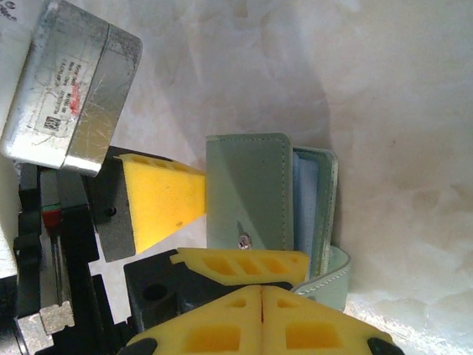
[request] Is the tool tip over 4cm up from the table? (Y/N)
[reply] Y
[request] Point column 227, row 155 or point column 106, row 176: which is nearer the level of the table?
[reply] The one that's lower is point column 227, row 155.
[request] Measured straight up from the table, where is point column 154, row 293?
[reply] Point column 154, row 293 is 8.3cm above the table.
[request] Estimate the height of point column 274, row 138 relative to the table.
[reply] Relative to the table, the height of point column 274, row 138 is 1.9cm.
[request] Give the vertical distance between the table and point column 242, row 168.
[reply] Relative to the table, the height of point column 242, row 168 is 2.0cm.
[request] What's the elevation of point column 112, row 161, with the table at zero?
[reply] Measured up from the table, point column 112, row 161 is at 6.6cm.
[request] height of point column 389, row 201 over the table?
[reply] Measured up from the table, point column 389, row 201 is at 0.0cm.
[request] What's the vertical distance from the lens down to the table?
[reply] The camera is 11.9cm above the table.
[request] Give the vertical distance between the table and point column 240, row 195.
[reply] Measured up from the table, point column 240, row 195 is at 2.0cm.
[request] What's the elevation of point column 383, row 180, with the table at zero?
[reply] Point column 383, row 180 is 0.0cm above the table.
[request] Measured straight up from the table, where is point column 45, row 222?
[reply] Point column 45, row 222 is 10.0cm above the table.
